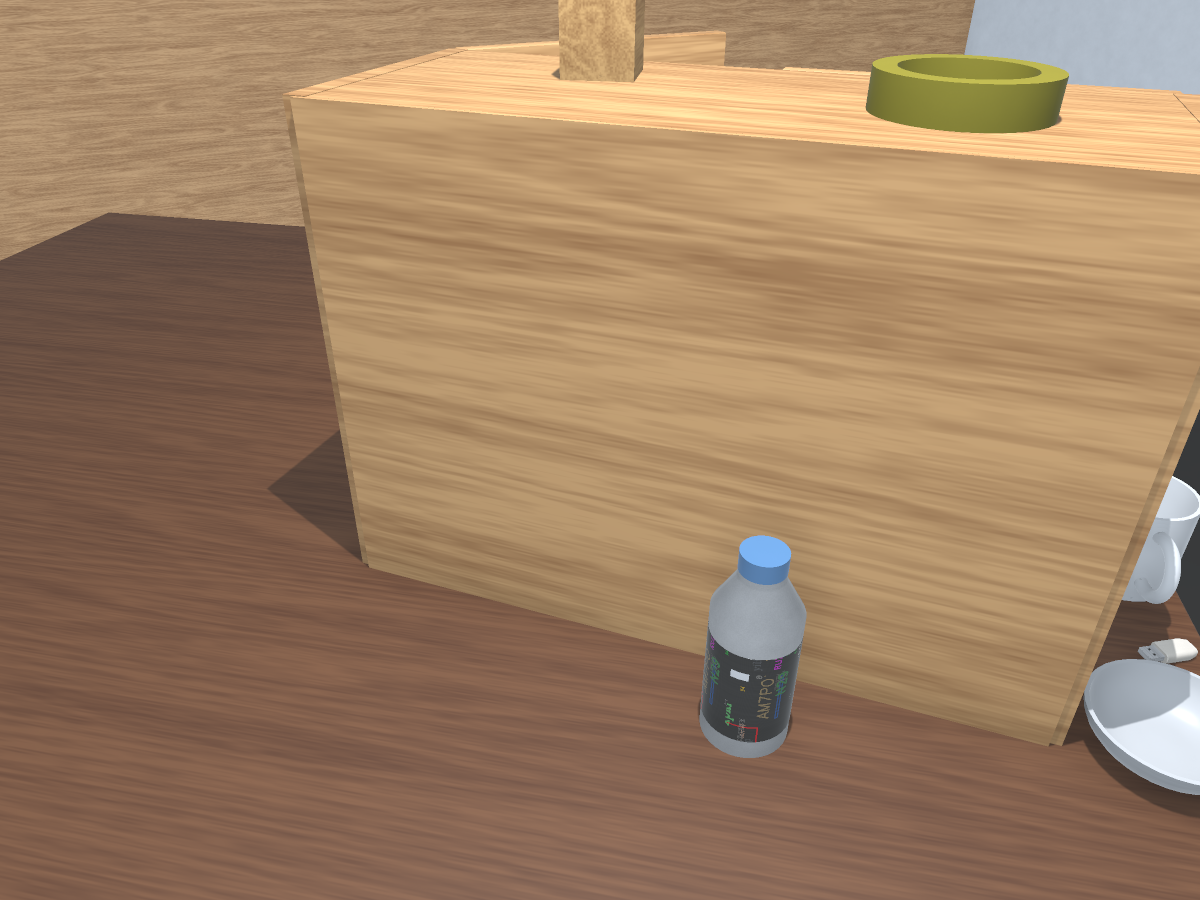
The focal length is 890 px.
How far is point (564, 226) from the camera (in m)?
0.520
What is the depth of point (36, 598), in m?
0.700
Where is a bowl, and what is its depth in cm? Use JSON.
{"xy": [1148, 720], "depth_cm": 59.6}
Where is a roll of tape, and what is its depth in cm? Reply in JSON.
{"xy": [966, 96], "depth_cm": 45.9}
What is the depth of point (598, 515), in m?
0.620
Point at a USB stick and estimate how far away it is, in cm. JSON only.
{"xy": [1169, 651], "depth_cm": 64.3}
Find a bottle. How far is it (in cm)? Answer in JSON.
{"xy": [752, 652], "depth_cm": 52.5}
